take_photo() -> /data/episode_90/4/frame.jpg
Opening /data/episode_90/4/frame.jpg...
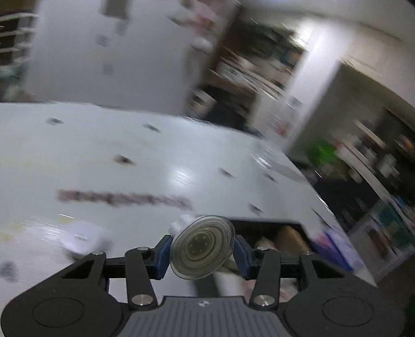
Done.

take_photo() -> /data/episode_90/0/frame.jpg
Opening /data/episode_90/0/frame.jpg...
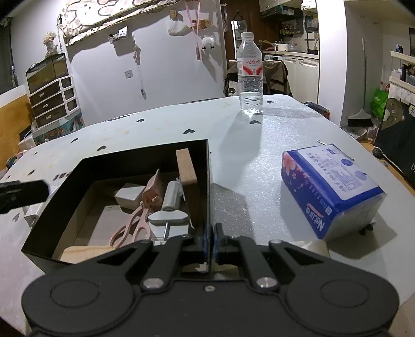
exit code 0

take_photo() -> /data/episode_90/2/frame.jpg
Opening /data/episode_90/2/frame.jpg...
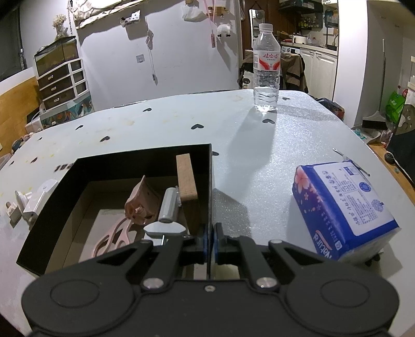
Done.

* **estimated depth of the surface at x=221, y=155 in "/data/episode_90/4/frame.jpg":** 55 cm
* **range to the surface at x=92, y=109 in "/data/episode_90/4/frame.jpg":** 49 cm
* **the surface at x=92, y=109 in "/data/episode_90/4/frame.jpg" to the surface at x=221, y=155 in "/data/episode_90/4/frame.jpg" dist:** 38 cm
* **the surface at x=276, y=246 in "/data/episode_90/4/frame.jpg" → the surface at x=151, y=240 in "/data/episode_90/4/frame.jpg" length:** 20 cm
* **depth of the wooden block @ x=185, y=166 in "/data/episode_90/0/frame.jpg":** 20 cm
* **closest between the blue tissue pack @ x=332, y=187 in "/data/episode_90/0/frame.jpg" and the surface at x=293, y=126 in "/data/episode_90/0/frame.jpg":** The blue tissue pack @ x=332, y=187 in "/data/episode_90/0/frame.jpg"
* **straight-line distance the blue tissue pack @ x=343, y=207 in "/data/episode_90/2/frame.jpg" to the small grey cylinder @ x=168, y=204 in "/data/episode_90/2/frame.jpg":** 18 cm
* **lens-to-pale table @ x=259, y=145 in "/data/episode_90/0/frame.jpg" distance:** 35 cm
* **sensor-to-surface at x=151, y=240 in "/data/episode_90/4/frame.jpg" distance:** 27 cm
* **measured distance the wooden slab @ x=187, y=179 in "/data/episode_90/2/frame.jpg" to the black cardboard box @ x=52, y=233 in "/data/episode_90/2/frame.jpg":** 18 cm
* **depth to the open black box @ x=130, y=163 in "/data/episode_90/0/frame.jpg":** 25 cm
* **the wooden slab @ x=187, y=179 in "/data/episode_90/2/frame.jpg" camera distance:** 18 cm
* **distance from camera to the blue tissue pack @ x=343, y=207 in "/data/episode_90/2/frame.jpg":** 15 cm
